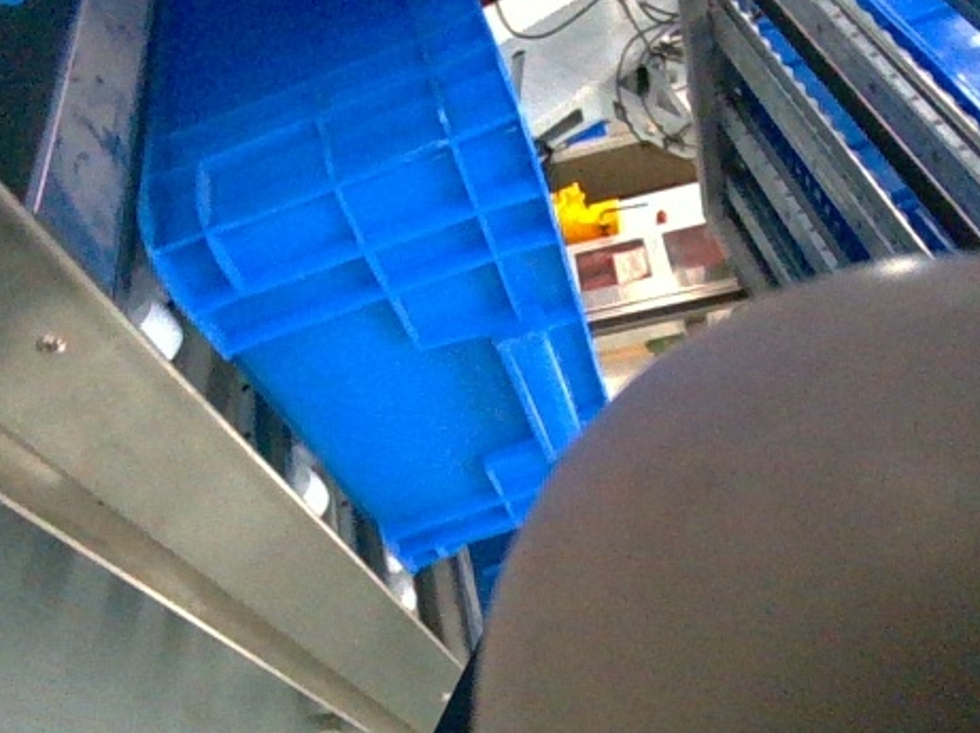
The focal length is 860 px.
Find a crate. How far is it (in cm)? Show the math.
Location: (349, 217)
Edge pixels: (168, 285), (533, 151)
Size in the image = √((533 − 168)² + (285 − 151)²) = 389 px
Actual size ≈ 15.5 cm
Depth = focal length × actual size / size in the image = 860 × 15.5 / 389 = 34.3 cm
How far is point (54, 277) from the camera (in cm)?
26.2
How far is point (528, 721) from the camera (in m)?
0.088
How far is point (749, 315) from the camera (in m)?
0.101
